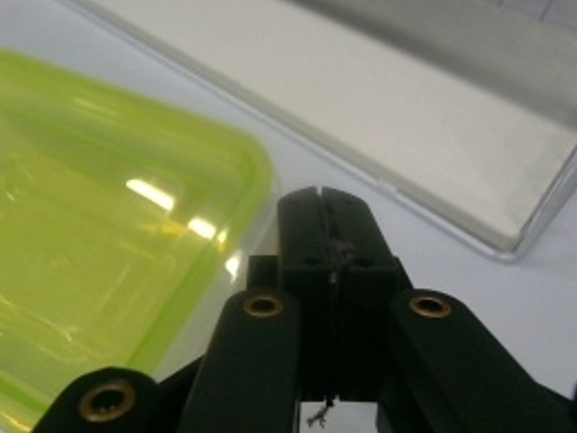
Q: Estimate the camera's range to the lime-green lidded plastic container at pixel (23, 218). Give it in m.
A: 0.200 m.
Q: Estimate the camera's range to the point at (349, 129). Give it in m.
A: 0.222 m.
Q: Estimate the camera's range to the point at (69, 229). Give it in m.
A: 0.199 m.
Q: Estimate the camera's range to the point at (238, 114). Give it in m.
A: 0.245 m.
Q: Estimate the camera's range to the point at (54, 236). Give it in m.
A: 0.196 m.
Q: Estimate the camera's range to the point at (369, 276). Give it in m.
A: 0.078 m.
